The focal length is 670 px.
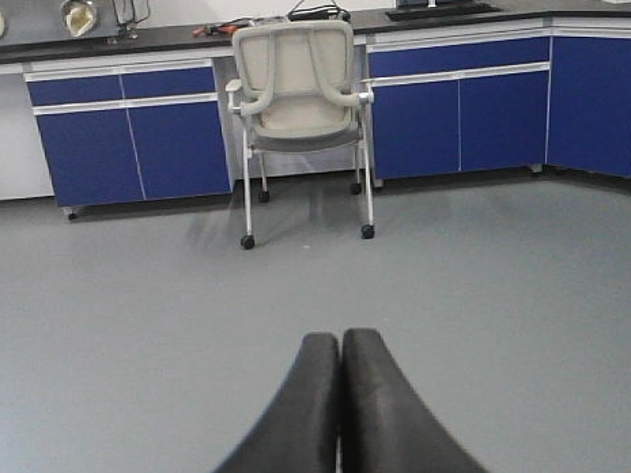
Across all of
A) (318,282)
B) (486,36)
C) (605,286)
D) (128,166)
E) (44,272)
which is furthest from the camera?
(128,166)

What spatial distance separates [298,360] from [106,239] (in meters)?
2.87

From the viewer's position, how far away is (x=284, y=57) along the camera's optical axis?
233.6 cm

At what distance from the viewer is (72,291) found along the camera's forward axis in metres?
2.41

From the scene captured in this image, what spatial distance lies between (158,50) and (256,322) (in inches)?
51.39

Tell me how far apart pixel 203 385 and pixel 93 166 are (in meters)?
1.48

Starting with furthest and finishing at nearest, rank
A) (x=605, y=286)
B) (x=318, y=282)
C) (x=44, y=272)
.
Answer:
1. (x=44, y=272)
2. (x=318, y=282)
3. (x=605, y=286)

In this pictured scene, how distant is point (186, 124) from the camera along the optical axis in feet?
9.44

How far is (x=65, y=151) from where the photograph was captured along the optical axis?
291.3 cm

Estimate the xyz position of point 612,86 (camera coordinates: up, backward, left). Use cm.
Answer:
(60.3, -263.3, -119.2)

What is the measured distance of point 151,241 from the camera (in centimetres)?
278.1

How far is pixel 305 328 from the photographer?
6.702ft

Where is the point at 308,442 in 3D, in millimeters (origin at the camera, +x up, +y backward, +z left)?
(-25, -82, 1)

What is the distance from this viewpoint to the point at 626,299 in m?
2.02

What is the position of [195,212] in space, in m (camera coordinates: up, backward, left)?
(0.109, -3.048, 0.543)

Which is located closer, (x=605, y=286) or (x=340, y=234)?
(x=605, y=286)

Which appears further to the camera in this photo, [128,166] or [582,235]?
[128,166]

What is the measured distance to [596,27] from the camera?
2.59 metres

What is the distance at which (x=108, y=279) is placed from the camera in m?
2.48

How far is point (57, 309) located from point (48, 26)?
4.174 ft

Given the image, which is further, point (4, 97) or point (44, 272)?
point (4, 97)

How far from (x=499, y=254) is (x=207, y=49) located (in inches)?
56.53

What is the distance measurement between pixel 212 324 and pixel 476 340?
0.81 metres
